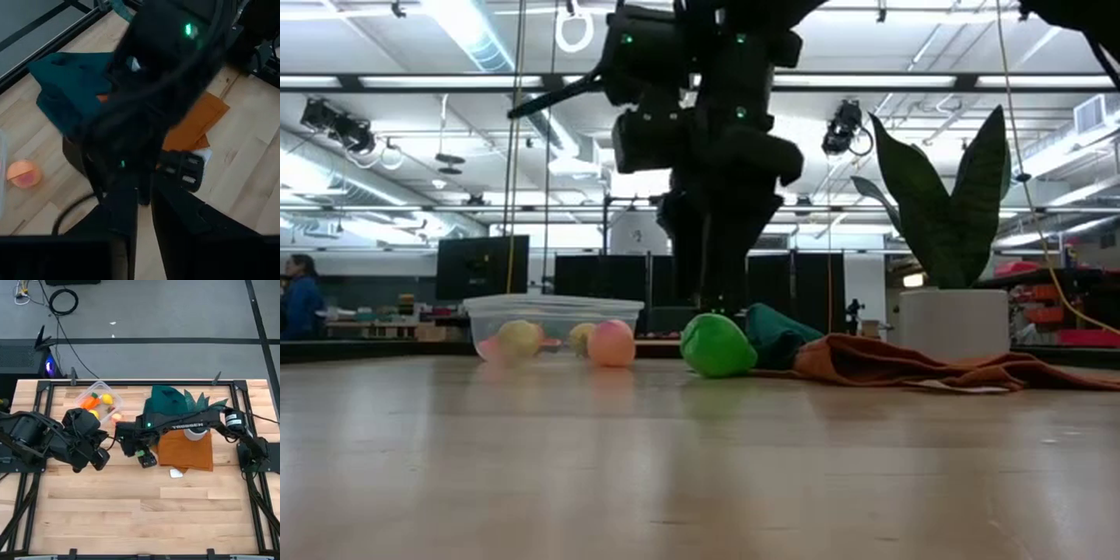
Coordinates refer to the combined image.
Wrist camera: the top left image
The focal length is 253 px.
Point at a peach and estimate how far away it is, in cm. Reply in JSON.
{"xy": [24, 173], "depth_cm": 43.4}
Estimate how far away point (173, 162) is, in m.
0.330
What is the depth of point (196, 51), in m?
0.192
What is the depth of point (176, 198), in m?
0.080
